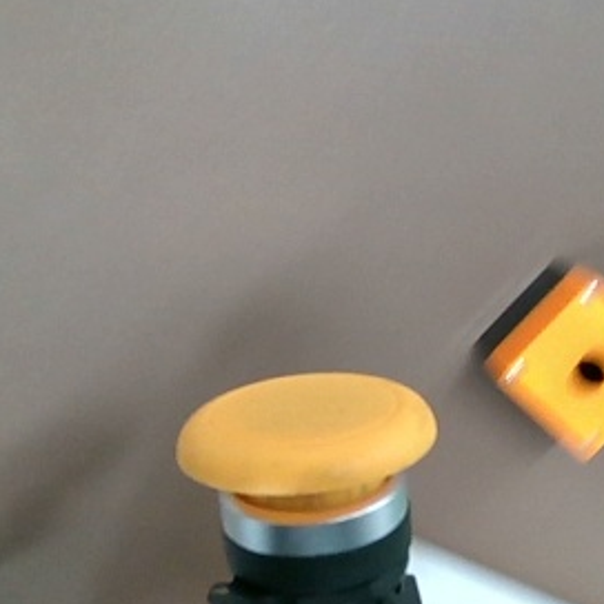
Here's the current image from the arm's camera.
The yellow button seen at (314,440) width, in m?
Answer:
I'd estimate 0.040 meters.
